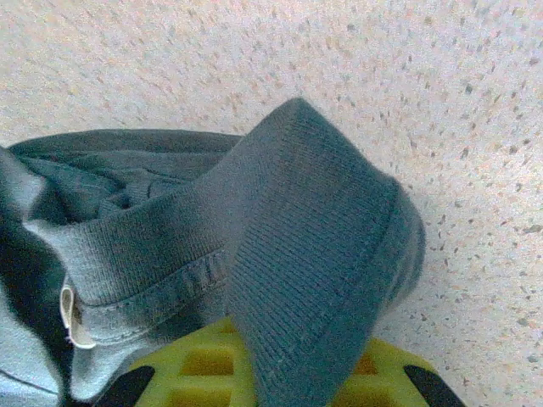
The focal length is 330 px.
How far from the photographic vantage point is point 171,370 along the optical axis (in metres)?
0.062

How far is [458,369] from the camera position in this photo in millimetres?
165

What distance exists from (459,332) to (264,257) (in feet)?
0.467

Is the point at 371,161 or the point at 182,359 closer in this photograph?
the point at 182,359

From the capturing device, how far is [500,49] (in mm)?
159

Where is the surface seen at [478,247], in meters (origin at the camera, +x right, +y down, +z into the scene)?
(0.101, 0.020, 0.162)

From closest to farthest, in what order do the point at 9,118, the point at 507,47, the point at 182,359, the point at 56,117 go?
the point at 182,359 → the point at 507,47 → the point at 56,117 → the point at 9,118

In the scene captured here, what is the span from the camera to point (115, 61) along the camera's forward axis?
24.6 cm

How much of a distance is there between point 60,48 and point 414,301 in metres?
0.319

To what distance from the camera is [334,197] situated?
7.3 cm

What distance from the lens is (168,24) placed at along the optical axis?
229mm

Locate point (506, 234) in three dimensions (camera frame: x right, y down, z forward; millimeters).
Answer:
(112, 13, 158)

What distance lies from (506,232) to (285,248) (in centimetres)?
14.0

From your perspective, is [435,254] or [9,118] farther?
[9,118]

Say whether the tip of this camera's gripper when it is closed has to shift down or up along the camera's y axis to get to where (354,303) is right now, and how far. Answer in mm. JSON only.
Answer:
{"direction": "up", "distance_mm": 16}

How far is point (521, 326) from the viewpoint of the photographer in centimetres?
15.5

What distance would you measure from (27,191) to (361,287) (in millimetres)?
125

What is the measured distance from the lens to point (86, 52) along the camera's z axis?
25.7 centimetres

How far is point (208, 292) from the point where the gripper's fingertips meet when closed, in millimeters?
32

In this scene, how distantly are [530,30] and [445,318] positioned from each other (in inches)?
5.68

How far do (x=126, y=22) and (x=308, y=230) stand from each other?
9.84 inches

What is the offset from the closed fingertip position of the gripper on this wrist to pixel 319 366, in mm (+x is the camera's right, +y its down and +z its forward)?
(7, -6, -35)

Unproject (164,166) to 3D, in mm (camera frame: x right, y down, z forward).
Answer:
(-45, -17, 137)

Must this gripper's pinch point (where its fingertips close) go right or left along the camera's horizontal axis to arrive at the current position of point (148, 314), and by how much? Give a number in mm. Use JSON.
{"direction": "left", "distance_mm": 41}

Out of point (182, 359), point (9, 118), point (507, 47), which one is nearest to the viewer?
point (182, 359)

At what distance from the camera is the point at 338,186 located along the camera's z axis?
0.242 feet
